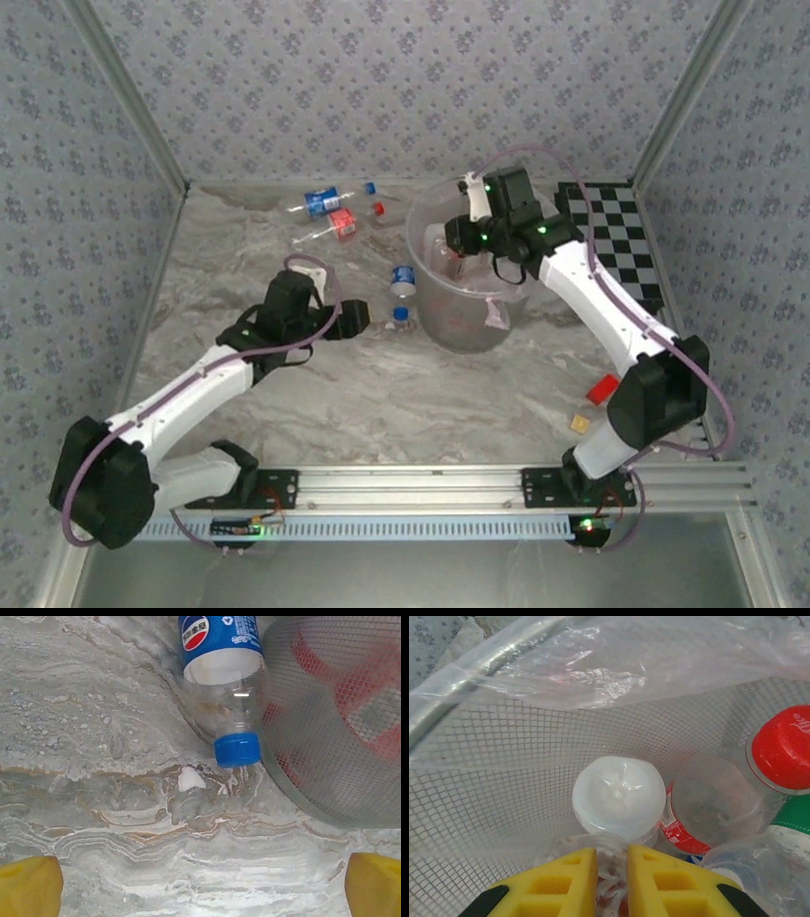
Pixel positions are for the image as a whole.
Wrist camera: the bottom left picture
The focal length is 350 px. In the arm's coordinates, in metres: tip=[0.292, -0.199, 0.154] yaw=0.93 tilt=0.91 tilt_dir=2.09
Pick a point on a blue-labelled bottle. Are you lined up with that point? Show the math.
Blue-labelled bottle: at (219, 631)
Where the gripper would land if it went straight down: (100, 875)
Offset right in the image ≈ 0.053 m
Offset up in the image ≈ 0.153 m
Image right, in the arm's axes = (cos(yaw), sin(yaw)) = (cos(0.93), sin(0.93)) = (0.598, 0.802)
Image up, in the arm's axes = (-sin(yaw), cos(yaw)) = (-0.802, 0.598)
Move = offset right × image right + offset up × image up = 0.053 × (0.598, 0.802) + 0.153 × (-0.802, 0.598) = (-0.091, 0.134) m
Goal = tip + move = (0.292, -0.199) + (-0.091, 0.134) = (0.201, -0.065) m
Distance to move = √((-0.091)² + 0.134²) = 0.162 m
Lined up (within 0.02 m)? 0.162 ≥ 0.02, so no
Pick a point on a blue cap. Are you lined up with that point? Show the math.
Blue cap: at (238, 750)
Where the gripper would land if it went straight down: (100, 875)
Offset right in the image ≈ 0.074 m
Offset up in the image ≈ 0.078 m
Image right, in the arm's axes = (cos(yaw), sin(yaw)) = (cos(0.93), sin(0.93)) = (0.598, 0.802)
Image up, in the arm's axes = (-sin(yaw), cos(yaw)) = (-0.802, 0.598)
Move = offset right × image right + offset up × image up = 0.074 × (0.598, 0.802) + 0.078 × (-0.802, 0.598) = (-0.018, 0.106) m
Goal = tip + move = (0.292, -0.199) + (-0.018, 0.106) = (0.274, -0.093) m
Distance to move = √((-0.018)² + 0.106²) = 0.108 m
Lined up (within 0.02 m)? 0.108 ≥ 0.02, so no
